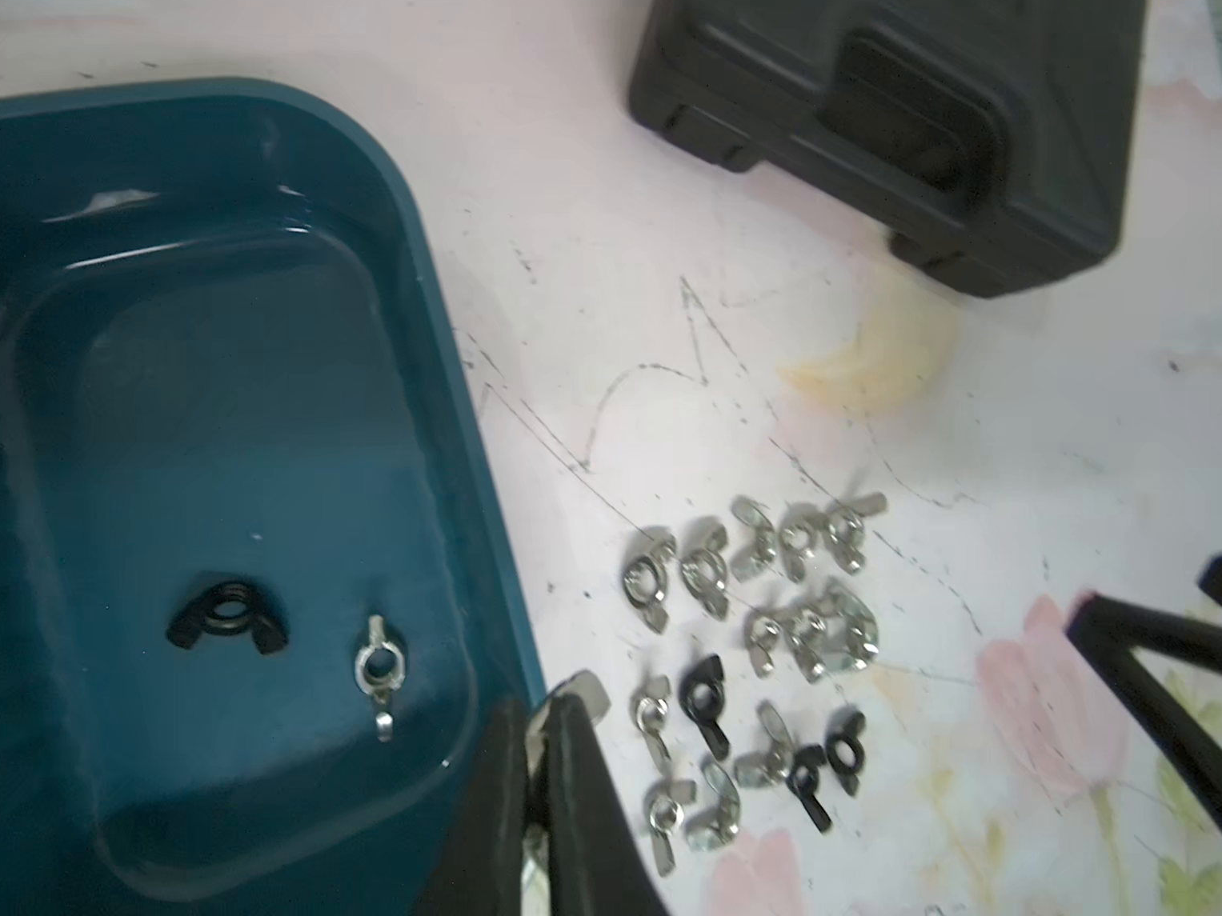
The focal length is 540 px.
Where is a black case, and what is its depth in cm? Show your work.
Location: (931, 84)
Edge pixels: (646, 126), (1131, 126)
Size in the image = 1131 - 646 = 485 px
True size ~ 22.6 cm
Distance from the camera = focal length * true size / size in the image = 540 * 22.6 / 485 = 25.2 cm
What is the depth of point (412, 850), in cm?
18.9
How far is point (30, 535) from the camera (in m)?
0.19
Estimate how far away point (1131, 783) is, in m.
0.29
